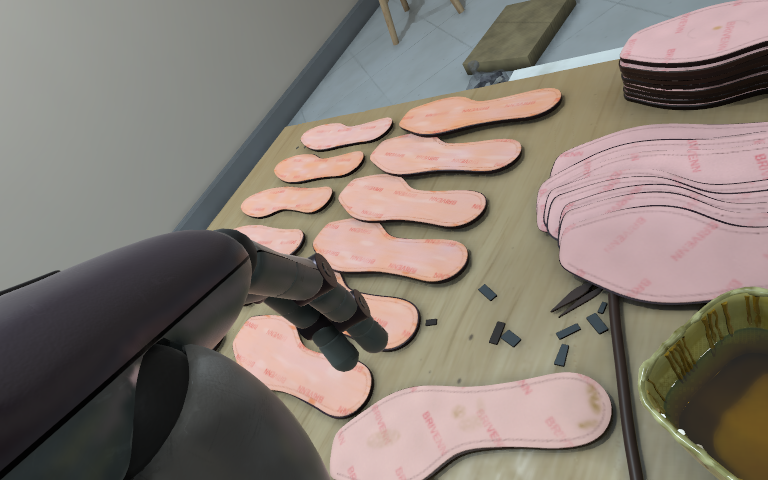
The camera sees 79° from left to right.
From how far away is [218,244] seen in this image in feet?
0.37

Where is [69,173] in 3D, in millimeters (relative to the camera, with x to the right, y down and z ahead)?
(-1037, -219, 1544)

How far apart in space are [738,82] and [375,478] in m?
0.46

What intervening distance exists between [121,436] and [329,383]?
426mm

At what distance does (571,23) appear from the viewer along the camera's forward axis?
139.8 cm

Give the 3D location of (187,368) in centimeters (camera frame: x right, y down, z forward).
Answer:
(-3.4, 2.2, 8.0)

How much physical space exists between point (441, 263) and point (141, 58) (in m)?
1.65

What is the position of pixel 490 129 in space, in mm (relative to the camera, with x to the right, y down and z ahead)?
(138, -143, 605)

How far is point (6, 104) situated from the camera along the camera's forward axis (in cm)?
141.5

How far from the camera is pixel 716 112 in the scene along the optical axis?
0.43 m

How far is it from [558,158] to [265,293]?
43.2 centimetres

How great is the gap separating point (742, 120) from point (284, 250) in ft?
1.79

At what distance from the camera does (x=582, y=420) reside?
1.077ft

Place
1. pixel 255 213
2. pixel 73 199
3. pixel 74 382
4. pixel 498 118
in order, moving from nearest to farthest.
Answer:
pixel 74 382 → pixel 498 118 → pixel 255 213 → pixel 73 199

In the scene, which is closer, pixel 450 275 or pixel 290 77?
pixel 450 275

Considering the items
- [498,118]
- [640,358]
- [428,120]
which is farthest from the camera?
[428,120]

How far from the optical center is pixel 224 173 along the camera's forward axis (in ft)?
6.30

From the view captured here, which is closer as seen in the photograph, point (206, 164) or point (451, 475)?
point (451, 475)

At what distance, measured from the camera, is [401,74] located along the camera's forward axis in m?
1.81

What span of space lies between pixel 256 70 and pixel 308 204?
1507mm

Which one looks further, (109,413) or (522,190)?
(522,190)

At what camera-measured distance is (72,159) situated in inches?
60.91

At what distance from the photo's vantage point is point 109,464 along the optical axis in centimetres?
6.3
